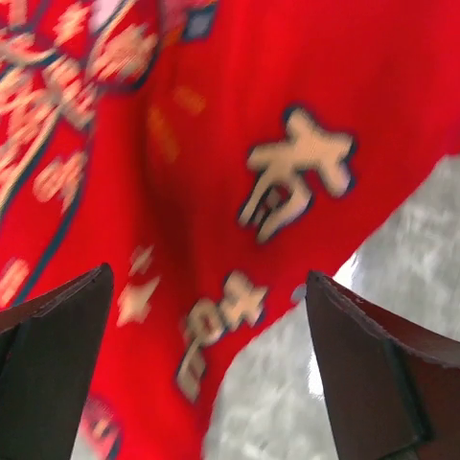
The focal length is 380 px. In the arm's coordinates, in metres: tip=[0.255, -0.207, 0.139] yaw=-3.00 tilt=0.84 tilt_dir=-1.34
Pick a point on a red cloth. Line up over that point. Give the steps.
Red cloth: at (217, 153)
Going straight down, the gripper lands at: (232, 248)
Gap right in the picture ~ -0.006 m
Gap up in the picture ~ 0.059 m
Picture right, in the arm's axes = (cos(yaw), sin(yaw)) = (cos(-3.00), sin(-3.00)) = (-0.990, -0.141)
Picture up, in the arm's axes = (-sin(yaw), cos(yaw)) = (0.141, -0.990)
Move = gap right * picture right + gap up * picture up = -0.006 * (-0.990, -0.141) + 0.059 * (0.141, -0.990) = (0.014, -0.058) m
Target = tip + move = (0.255, -0.207) + (0.014, -0.058) = (0.269, -0.265) m
Distance to move = sqrt(0.014**2 + (-0.058)**2) = 0.060 m
Lined up already (within 0.02 m)? 0.060 >= 0.02, so no
